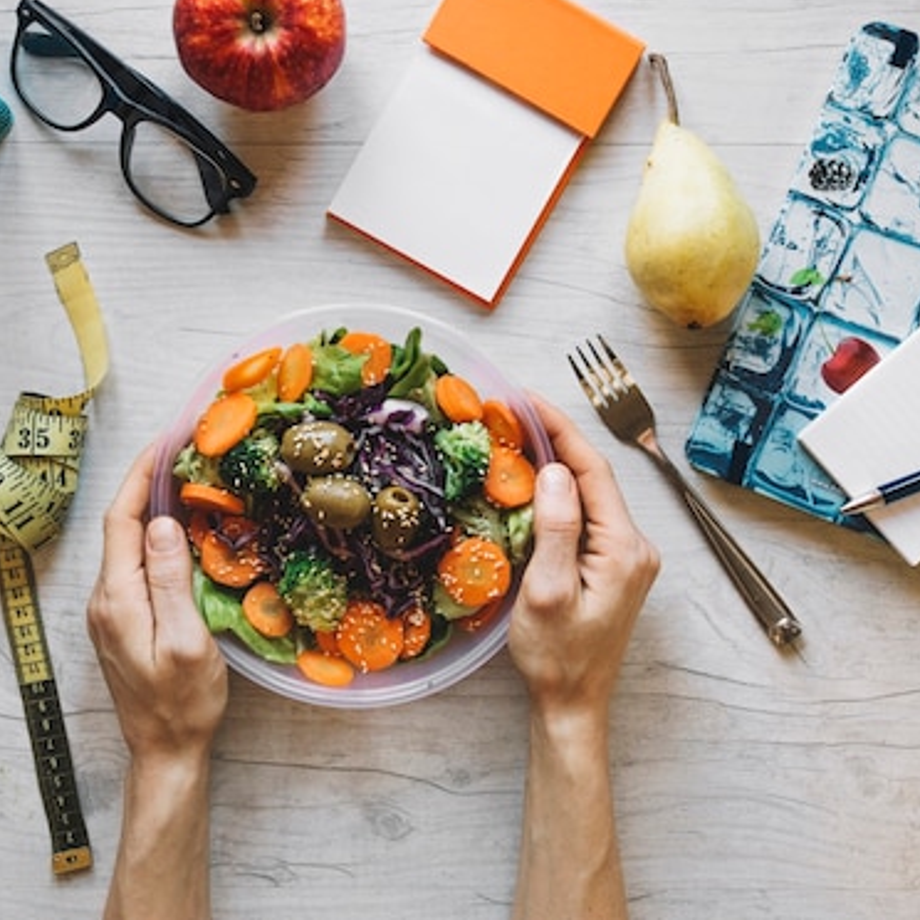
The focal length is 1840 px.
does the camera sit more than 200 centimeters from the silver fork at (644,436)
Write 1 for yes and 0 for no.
0
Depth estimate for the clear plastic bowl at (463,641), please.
The clear plastic bowl at (463,641) sits about 91.9 centimeters away.
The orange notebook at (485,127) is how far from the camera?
It's 93.0 centimeters away.
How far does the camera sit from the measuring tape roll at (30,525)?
Roughly 92.6 centimeters from the viewpoint.
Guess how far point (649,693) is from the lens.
94.3 centimeters or so.
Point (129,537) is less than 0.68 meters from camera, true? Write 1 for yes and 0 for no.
0
